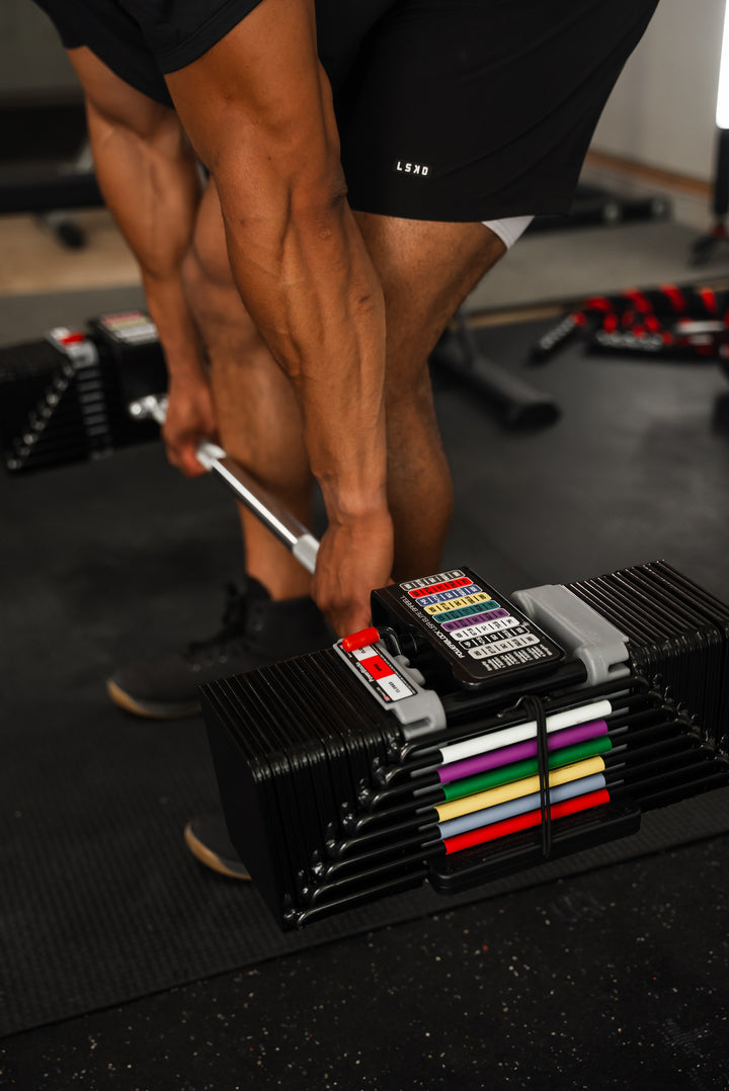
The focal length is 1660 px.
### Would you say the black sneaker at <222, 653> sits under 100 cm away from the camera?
no

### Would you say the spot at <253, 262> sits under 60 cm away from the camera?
no

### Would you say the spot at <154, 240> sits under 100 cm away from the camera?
no

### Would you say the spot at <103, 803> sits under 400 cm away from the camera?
yes

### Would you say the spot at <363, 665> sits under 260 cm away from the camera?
yes

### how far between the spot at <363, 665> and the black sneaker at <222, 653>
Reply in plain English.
A string stretched from the spot at <363, 665> to the black sneaker at <222, 653> would measure 55.5 cm.

